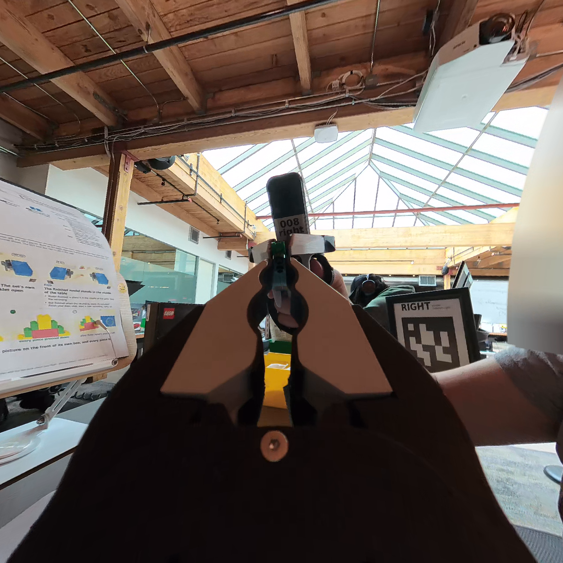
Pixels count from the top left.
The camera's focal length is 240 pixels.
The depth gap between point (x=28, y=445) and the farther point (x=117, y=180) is 2.63 metres.
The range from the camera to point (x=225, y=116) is 2.62 metres.
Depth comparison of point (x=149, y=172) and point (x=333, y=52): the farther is point (x=149, y=172).
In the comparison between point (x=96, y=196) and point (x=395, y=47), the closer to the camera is point (x=395, y=47).
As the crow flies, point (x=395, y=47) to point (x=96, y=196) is 4.68 metres.
